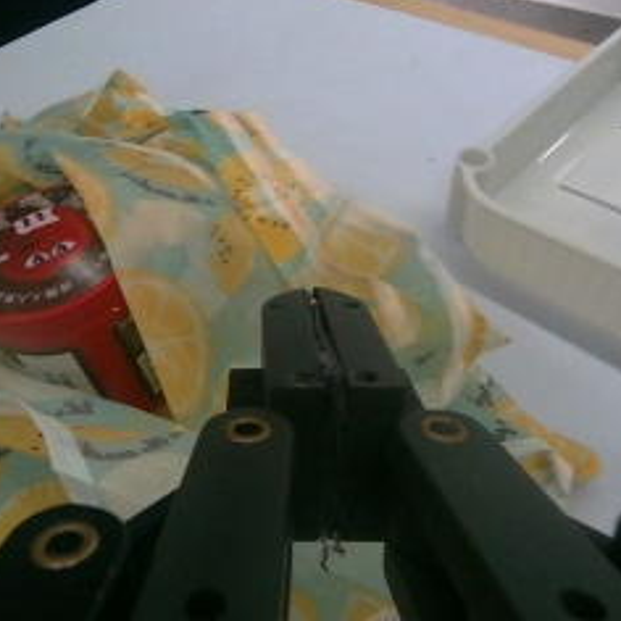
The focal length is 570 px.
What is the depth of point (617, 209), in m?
0.268
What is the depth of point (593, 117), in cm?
31.1
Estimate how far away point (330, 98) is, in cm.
35.8
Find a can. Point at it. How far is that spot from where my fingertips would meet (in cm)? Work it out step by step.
Where the fingertips would meet: pixel (307, 338), depth ≈ 11.2 cm
Can: pixel (51, 298), depth ≈ 17.7 cm
Forward = object depth - fingertip depth = 17.7 - 11.2 = 6.5 cm
Right of the fingertips ≈ -7.4 cm
Down from the fingertips ≈ -0.8 cm
Total distance = √(forward² + right² + down²) = √(6.5² + (-7.4)² + (-0.8)²) = 9.9 cm
